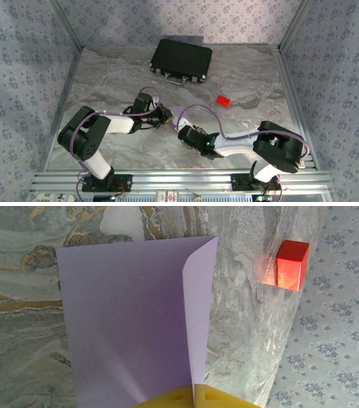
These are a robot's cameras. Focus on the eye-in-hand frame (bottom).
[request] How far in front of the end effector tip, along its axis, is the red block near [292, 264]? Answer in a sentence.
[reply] Only counting the approach direction, the red block near [292, 264] is forward of the fingertip plane by 203 mm.
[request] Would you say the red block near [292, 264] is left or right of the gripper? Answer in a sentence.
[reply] With the gripper as reference, the red block near [292, 264] sits to the right.
